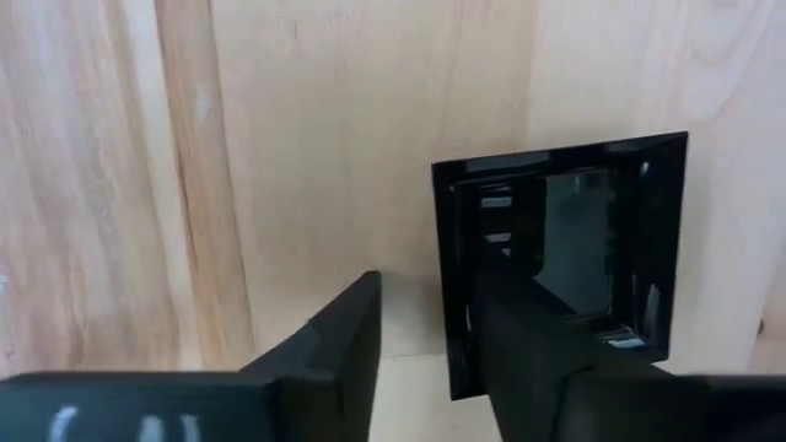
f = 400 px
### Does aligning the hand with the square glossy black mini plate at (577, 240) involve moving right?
yes

